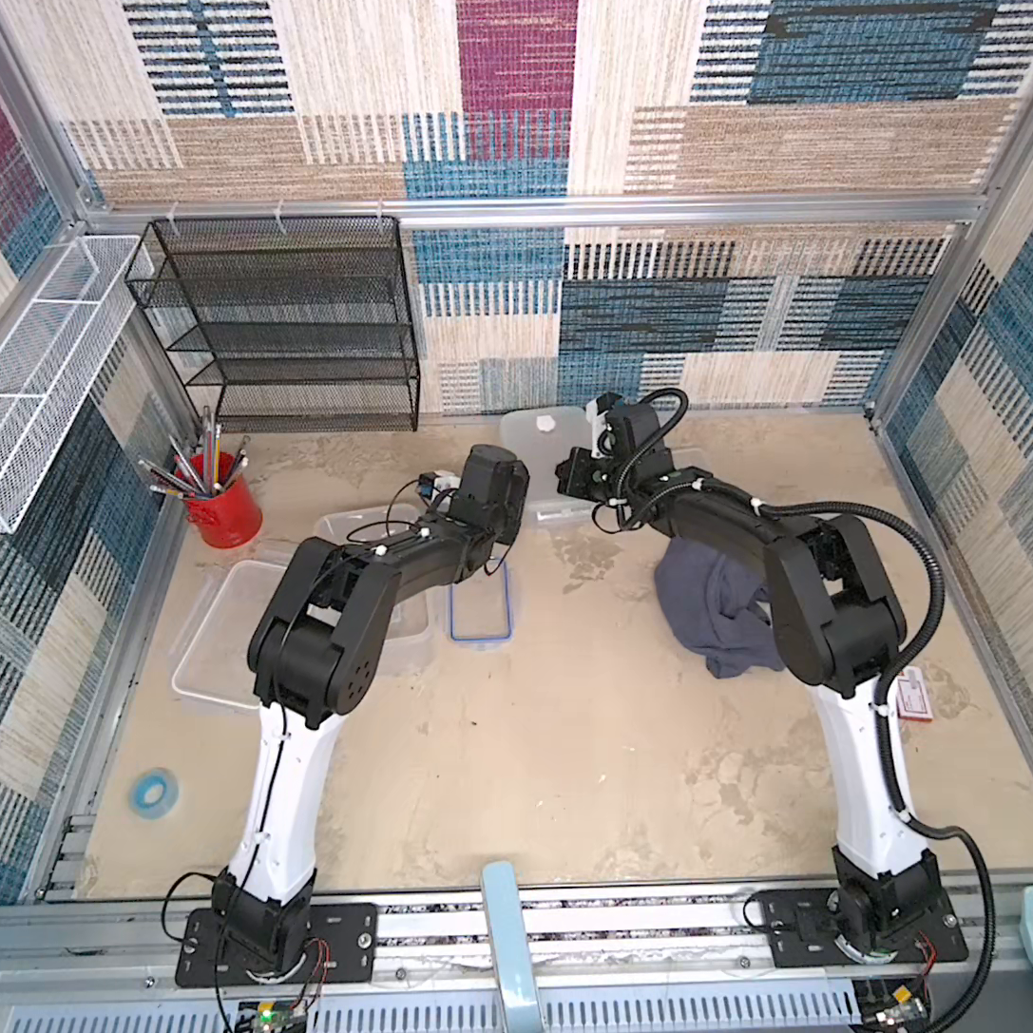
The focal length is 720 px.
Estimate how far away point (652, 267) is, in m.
1.058
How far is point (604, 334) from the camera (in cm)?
115.0
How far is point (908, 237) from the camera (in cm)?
101.7
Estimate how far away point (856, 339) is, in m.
1.155
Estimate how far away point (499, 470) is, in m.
0.841
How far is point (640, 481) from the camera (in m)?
0.849
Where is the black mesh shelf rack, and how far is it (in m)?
(284, 317), 1.108 m
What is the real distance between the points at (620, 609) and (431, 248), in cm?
57.3
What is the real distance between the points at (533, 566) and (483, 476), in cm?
26.0
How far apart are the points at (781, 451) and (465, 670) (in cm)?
62.5
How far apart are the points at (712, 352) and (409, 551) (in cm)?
72.0
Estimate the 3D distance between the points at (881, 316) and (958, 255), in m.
0.137
